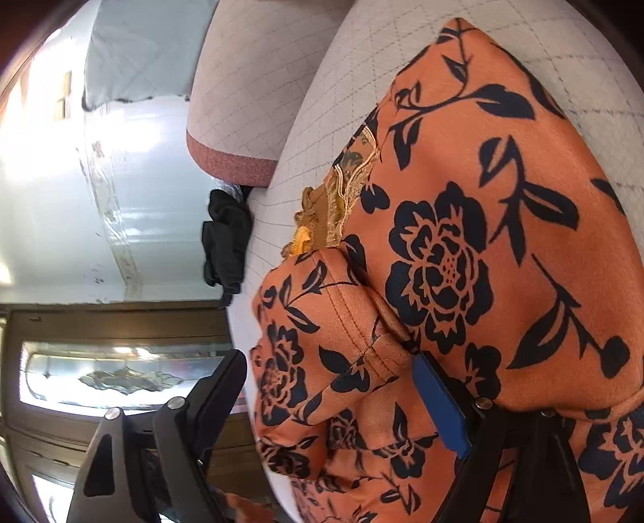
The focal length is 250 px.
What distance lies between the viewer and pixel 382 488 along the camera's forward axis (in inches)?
5.34

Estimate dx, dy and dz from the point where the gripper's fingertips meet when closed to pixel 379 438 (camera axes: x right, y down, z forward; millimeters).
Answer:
(33, 63, 5)

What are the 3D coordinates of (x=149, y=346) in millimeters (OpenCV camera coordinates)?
(-835, 303, 933)

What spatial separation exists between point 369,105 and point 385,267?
131 mm

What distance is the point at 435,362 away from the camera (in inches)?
3.85

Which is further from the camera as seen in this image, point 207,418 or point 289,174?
point 289,174

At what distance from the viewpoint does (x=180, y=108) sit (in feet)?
1.56

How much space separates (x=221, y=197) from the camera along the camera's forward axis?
49.2 cm

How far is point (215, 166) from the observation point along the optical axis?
0.42 m

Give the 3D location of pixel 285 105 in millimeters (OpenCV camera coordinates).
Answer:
(-64, -286, 323)

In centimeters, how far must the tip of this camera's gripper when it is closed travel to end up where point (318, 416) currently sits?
4.2

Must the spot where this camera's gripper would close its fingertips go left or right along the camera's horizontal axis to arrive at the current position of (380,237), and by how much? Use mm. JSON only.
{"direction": "right", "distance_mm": 29}

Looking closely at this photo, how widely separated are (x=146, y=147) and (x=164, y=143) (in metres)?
0.07

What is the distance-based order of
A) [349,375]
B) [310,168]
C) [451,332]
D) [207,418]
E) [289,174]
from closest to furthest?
[207,418] < [451,332] < [349,375] < [310,168] < [289,174]

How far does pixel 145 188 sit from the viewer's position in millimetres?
643

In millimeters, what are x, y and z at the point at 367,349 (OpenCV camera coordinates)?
(20, 32, 118)

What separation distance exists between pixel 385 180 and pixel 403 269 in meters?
0.05

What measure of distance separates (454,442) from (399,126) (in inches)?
5.67

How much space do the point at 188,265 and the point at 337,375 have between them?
1129 mm

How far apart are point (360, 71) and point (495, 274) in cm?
20.2

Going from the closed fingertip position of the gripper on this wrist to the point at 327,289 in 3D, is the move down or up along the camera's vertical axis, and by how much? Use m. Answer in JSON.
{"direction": "up", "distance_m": 0.033}

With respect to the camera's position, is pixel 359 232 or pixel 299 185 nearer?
pixel 359 232

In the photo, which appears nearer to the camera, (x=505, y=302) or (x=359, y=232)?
(x=505, y=302)

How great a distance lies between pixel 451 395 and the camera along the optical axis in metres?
0.08

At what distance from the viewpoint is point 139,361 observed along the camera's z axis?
878 mm

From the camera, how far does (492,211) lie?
0.07 meters

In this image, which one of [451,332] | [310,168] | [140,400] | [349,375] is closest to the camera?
[451,332]
